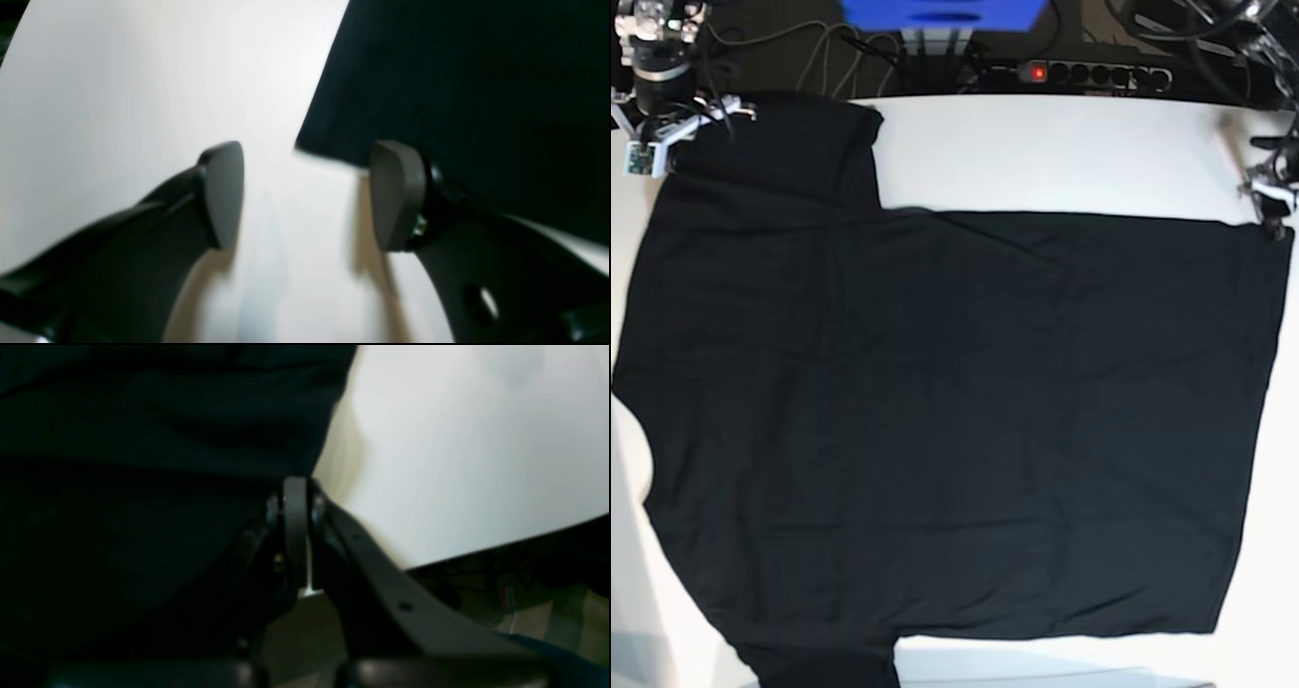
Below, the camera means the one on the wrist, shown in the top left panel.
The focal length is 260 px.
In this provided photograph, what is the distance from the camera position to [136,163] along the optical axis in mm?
146

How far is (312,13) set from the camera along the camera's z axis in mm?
147

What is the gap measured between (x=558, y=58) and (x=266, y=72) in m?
0.15

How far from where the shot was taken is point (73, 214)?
0.15m

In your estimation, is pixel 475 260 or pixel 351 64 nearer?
pixel 475 260

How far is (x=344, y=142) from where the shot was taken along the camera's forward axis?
0.442 feet

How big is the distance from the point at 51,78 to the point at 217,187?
16.7cm

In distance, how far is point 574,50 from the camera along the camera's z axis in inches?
5.07

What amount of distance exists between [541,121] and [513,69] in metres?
0.03

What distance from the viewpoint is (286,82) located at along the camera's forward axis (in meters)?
0.14

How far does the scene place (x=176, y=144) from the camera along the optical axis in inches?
5.70

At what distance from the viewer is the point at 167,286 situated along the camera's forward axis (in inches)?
2.71

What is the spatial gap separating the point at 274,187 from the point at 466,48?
4.91 inches

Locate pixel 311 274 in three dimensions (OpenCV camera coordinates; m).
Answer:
(0.001, 0.050, 0.127)

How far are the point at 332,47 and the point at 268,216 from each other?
0.10 metres

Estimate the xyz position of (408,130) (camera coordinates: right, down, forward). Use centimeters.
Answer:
(5.1, -2.2, 13.3)

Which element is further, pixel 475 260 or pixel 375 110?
pixel 375 110

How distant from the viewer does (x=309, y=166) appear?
0.14 metres

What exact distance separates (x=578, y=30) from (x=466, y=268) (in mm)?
155

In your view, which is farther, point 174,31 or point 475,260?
point 174,31

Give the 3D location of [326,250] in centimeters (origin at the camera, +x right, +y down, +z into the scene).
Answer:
(0.8, 3.7, 12.8)
